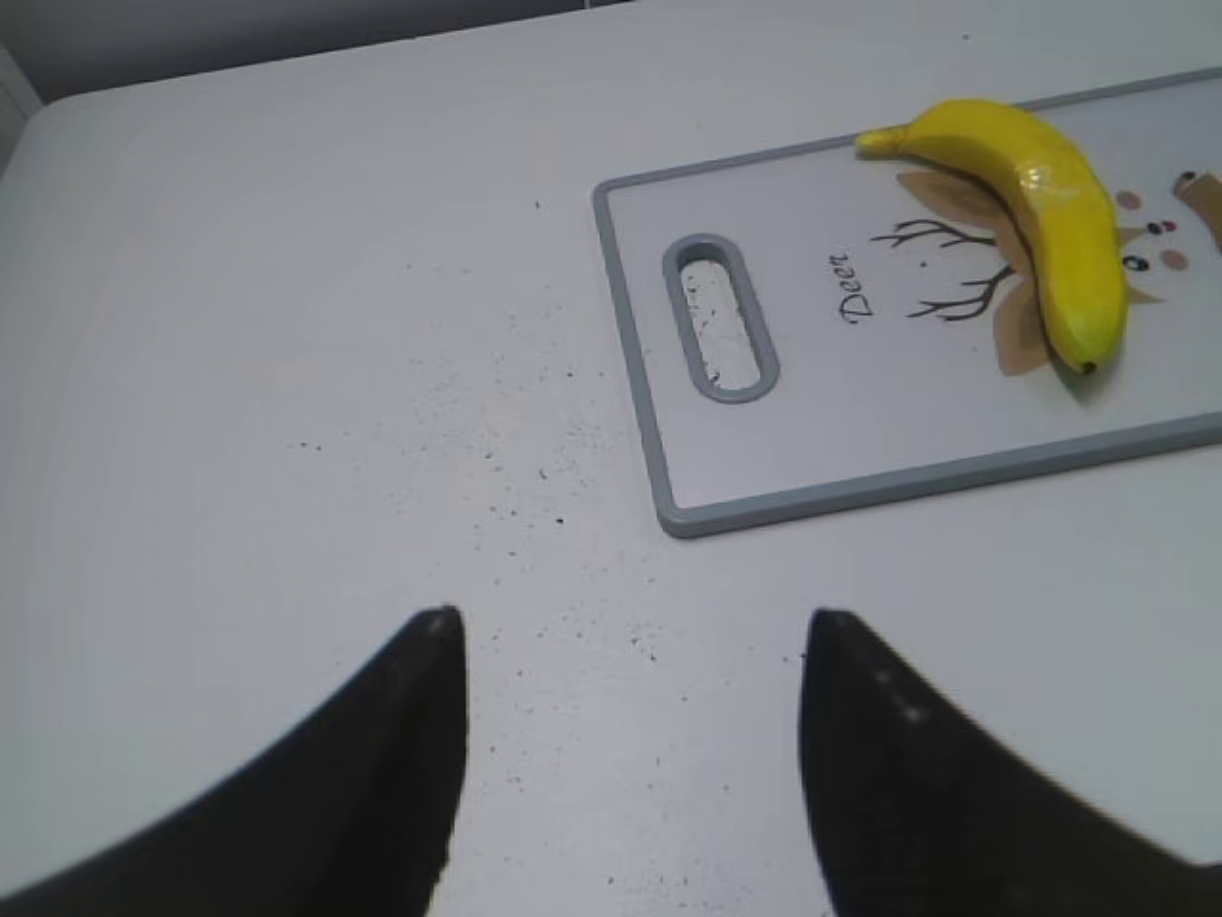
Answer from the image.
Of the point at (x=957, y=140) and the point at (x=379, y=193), the point at (x=379, y=193) is lower.
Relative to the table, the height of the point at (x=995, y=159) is 0.030 m.
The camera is 0.337 m above the table.
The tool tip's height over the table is 0.222 m.
